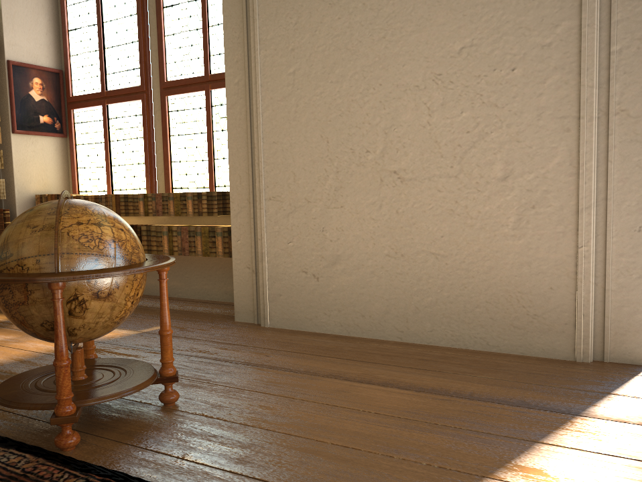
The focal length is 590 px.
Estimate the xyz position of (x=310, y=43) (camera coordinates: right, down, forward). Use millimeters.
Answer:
(-99, -1881, 5705)

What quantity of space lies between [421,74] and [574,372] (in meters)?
2.74

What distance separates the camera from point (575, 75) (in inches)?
180

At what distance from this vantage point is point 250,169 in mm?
6272

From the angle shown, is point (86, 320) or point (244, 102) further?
point (244, 102)

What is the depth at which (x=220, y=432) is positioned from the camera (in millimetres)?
3481

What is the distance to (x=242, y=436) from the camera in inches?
134

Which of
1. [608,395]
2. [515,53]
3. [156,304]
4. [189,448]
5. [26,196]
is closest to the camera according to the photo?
[189,448]

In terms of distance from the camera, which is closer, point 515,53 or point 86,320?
point 86,320

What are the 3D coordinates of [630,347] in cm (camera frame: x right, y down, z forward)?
(241, 83, 459)

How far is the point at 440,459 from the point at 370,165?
305 centimetres

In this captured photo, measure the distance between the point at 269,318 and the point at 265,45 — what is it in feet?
9.12

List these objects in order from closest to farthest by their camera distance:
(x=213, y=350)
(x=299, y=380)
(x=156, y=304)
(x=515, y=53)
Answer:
(x=299, y=380) → (x=515, y=53) → (x=213, y=350) → (x=156, y=304)

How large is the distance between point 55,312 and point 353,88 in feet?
11.1

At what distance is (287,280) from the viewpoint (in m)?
6.07

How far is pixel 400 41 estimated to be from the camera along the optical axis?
5.25 metres

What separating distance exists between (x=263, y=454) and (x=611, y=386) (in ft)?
8.24

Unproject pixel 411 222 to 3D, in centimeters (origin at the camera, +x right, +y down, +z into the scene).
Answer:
(81, -17, 533)

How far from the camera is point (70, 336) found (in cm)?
352

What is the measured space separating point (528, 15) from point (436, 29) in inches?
29.6

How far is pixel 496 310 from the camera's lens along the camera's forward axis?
5005 mm

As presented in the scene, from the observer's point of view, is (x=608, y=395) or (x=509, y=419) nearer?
(x=509, y=419)

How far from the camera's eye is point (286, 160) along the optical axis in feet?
19.5
